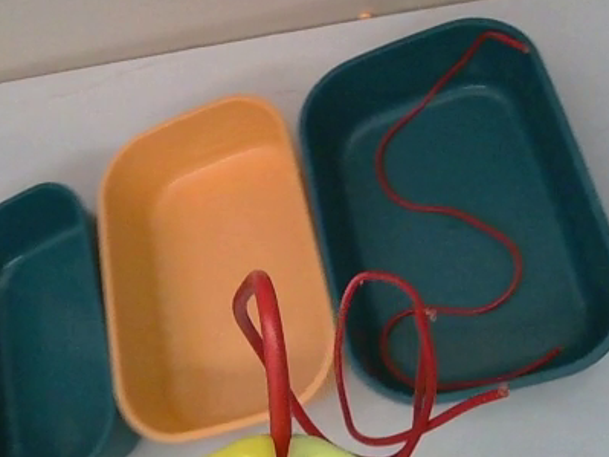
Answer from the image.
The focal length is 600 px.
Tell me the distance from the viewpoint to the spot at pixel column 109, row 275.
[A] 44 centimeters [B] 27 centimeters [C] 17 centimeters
A
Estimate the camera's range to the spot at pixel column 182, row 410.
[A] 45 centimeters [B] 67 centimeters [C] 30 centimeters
A
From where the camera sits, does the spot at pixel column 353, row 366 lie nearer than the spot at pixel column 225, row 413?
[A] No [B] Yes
B
